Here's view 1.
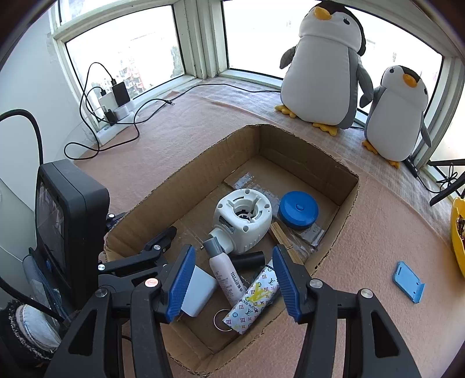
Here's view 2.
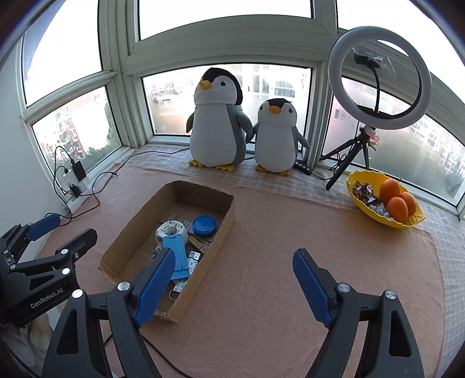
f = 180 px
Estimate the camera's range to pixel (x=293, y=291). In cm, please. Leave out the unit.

27.4

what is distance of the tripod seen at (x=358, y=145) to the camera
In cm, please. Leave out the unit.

37.6

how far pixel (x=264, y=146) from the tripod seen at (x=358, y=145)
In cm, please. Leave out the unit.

26.9

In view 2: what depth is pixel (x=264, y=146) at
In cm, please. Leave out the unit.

47.5

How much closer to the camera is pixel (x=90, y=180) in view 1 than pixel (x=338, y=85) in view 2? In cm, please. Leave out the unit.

19.4

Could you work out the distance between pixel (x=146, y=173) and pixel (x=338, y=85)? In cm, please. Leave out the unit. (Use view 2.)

60.2

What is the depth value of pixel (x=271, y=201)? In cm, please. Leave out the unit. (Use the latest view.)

43.5

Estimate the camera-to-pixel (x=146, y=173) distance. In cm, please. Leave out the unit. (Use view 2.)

55.0

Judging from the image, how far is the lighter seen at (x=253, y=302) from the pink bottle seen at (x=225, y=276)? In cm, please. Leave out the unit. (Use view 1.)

3.5

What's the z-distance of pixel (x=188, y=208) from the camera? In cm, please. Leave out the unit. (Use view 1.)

23.5

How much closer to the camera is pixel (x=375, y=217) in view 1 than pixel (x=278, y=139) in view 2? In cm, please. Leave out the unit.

23.6

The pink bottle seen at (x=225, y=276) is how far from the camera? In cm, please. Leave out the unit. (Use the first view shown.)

15.5

